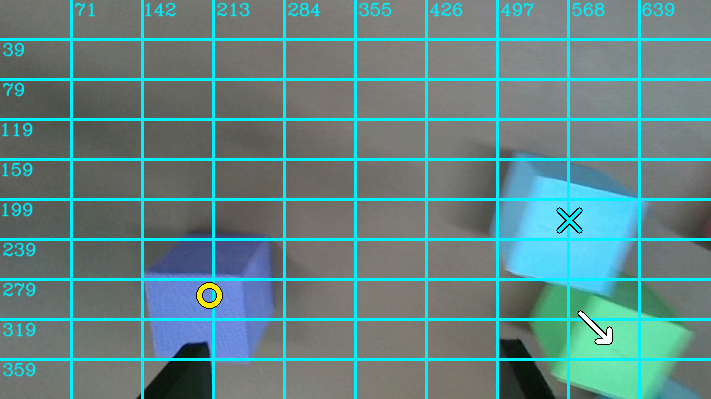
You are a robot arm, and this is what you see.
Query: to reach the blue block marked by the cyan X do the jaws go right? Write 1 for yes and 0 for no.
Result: 1
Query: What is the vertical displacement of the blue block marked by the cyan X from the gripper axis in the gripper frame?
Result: Up by 2.0 centimetres
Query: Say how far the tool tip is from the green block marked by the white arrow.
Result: Approx. 20.2 centimetres
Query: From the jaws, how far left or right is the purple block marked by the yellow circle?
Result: Left by 9.5 centimetres
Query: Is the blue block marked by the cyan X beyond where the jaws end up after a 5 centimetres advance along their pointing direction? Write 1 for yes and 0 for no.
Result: 1
